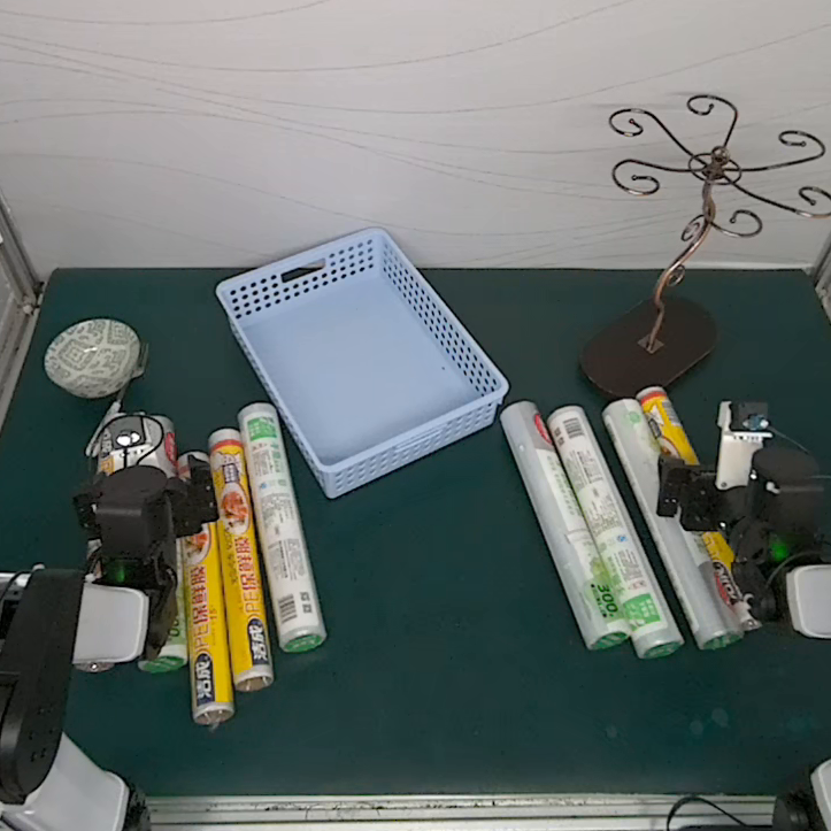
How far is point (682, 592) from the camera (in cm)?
89.9
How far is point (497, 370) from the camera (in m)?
1.028
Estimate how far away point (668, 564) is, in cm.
92.4
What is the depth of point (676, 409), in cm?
105.9
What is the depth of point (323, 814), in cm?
80.3
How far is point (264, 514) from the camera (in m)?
0.942
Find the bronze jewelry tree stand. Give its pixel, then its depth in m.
(655, 340), 1.134 m
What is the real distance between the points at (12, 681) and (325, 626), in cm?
44.6
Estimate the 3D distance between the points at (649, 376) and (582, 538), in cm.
27.5
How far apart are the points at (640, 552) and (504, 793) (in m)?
0.286
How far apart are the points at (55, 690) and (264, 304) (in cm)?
72.6
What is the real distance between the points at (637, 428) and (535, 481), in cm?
14.7
